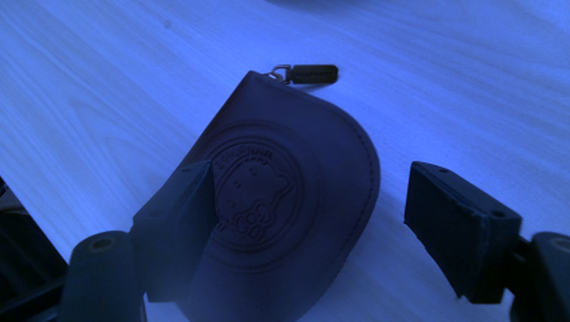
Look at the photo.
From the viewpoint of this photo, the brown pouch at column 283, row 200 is 12 cm away.
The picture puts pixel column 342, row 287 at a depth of 13 cm.
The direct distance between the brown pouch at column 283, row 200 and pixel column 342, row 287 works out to 5 cm.
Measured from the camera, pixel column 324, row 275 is 11 cm away.
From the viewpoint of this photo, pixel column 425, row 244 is 9 cm away.
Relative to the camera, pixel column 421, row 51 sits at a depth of 14 cm.
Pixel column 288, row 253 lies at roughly 11 cm from the camera.
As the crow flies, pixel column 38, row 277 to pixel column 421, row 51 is 30 cm.
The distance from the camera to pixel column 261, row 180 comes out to 12 cm.
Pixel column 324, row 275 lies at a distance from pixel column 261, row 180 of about 5 cm.
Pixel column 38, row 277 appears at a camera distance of 22 cm.
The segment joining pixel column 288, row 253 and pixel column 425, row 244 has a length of 5 cm.
